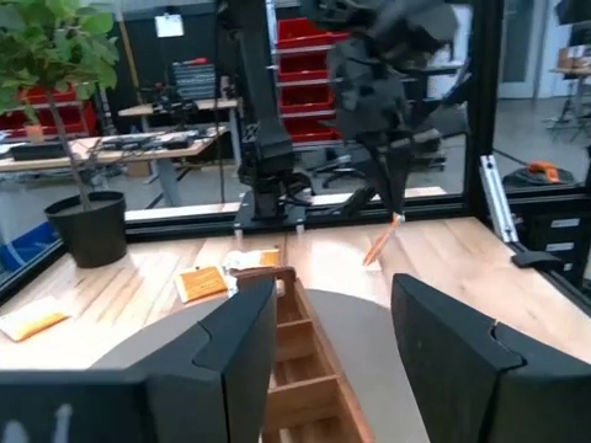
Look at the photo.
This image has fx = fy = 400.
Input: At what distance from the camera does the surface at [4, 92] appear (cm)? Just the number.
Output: 55.6
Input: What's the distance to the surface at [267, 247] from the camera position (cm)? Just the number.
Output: 64.6
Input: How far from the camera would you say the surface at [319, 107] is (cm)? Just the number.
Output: 377.5
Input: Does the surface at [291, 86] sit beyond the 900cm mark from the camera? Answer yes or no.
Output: no
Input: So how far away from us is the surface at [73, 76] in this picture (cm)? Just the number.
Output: 57.9
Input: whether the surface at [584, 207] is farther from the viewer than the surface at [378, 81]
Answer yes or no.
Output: yes
